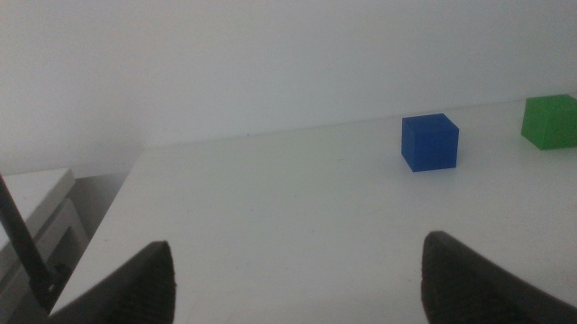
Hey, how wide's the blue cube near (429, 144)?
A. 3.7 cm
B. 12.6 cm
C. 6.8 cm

C. 6.8 cm

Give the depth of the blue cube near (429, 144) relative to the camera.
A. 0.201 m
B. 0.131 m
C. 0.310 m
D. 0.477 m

D. 0.477 m

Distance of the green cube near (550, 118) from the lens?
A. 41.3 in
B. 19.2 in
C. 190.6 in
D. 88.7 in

B. 19.2 in

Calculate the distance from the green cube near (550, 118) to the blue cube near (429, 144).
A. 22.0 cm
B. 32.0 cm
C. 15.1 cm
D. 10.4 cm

C. 15.1 cm

